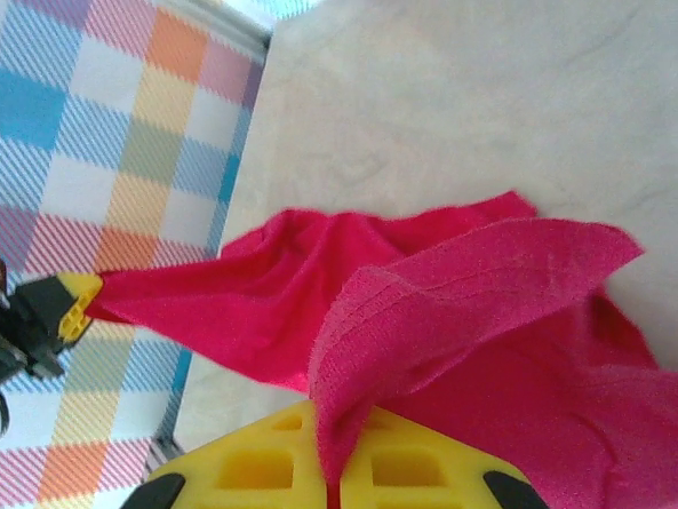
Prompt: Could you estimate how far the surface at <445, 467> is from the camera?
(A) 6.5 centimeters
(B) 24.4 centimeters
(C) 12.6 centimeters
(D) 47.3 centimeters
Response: (A)

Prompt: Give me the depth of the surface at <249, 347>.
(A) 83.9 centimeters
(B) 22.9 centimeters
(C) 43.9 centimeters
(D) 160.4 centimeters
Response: (C)

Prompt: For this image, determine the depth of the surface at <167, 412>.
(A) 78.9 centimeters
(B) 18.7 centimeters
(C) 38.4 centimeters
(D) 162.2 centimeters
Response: (A)

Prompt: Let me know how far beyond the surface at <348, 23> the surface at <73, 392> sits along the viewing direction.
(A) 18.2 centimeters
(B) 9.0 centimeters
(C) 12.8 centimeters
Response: (B)

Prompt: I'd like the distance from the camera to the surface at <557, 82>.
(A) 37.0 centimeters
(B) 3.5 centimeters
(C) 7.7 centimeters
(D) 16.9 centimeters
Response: (A)

